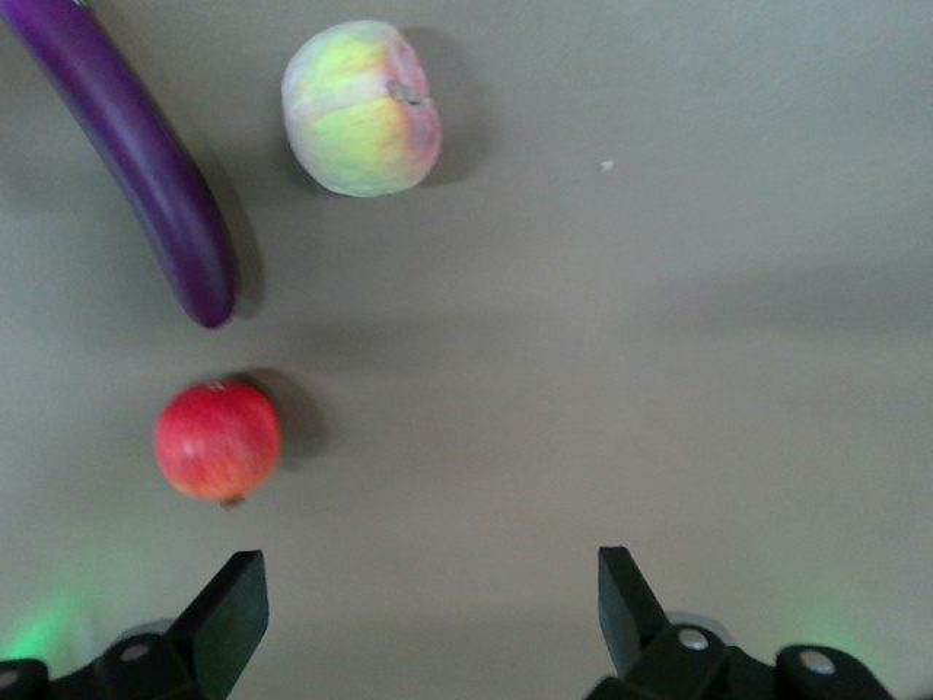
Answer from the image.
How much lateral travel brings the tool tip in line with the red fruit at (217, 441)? 141 mm left
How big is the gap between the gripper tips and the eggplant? 259 mm
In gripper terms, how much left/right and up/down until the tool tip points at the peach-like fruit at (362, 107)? 34 mm left, 155 mm up
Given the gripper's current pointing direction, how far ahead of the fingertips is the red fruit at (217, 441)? 179 mm
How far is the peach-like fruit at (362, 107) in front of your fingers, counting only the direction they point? 95 mm
